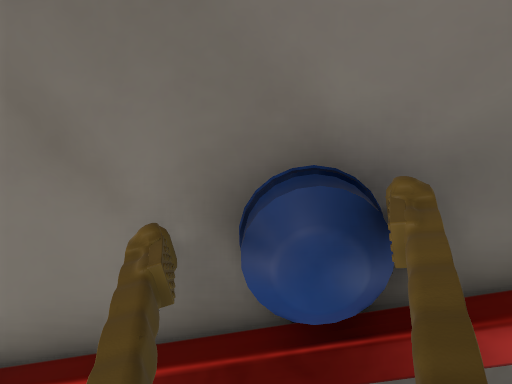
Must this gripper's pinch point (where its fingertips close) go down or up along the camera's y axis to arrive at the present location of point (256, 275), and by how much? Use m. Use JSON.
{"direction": "down", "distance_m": 0.022}

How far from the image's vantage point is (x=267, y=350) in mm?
194

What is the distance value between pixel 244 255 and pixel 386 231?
6.4 centimetres

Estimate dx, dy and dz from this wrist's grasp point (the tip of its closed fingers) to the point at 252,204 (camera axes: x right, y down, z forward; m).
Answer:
(-0.011, -0.009, 0.013)

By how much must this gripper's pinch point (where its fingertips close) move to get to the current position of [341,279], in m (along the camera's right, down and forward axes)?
(0.026, 0.022, -0.015)

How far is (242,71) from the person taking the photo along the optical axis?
6.82 inches

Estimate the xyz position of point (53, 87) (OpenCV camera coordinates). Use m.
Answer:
(-0.097, -0.050, 0.180)

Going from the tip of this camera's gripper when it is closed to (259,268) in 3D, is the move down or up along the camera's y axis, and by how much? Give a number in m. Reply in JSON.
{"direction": "down", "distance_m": 0.019}

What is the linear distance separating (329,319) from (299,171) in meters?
0.07

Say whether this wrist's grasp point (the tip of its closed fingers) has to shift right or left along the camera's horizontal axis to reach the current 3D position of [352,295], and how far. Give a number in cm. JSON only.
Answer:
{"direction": "right", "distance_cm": 3.2}

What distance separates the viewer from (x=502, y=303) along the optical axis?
7.41 inches

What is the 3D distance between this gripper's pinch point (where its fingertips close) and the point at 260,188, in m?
0.02

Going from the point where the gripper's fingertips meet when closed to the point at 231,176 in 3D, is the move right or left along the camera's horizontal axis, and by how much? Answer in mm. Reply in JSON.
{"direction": "left", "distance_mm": 22}

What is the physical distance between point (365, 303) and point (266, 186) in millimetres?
71

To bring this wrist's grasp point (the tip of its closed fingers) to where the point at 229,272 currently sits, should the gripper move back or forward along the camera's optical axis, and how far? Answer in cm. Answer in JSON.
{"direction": "forward", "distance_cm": 3.3}

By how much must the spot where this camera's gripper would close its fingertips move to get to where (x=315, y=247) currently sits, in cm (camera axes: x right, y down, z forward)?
(1.5, 0.8, -1.8)

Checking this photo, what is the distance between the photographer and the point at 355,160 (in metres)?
0.18

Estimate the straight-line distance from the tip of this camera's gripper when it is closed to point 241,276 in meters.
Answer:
0.05

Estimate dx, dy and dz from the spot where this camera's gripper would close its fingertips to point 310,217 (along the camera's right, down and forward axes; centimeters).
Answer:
(1.3, -0.4, -1.7)

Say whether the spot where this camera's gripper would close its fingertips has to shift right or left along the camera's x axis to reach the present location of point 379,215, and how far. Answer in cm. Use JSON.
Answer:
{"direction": "right", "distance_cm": 4.4}
